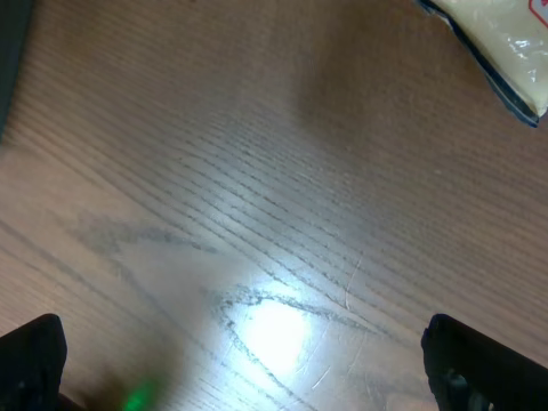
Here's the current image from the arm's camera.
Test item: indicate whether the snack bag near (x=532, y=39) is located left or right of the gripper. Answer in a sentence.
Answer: I'd say right.
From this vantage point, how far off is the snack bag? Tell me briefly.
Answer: Around 13.0 centimetres.
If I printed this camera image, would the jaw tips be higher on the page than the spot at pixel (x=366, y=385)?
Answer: Yes.
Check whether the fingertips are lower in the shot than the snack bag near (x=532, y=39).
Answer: Yes.
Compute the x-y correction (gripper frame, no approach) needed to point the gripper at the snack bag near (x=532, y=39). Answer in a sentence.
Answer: Move the gripper 10.4 centimetres to the right and 6.8 centimetres up.
